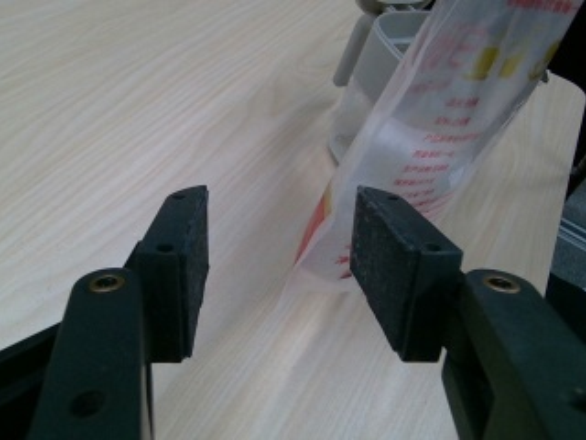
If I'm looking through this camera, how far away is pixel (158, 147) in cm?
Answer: 29.1 cm or so.
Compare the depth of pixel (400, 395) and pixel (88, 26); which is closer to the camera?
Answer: Pixel (400, 395), I think.
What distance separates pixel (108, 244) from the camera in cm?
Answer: Looks like 23.6 cm.
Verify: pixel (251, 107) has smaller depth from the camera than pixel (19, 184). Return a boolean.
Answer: false
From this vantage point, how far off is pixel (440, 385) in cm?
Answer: That's 23.2 cm.
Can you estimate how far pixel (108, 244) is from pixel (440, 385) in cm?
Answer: Straight line: 21.2 cm.
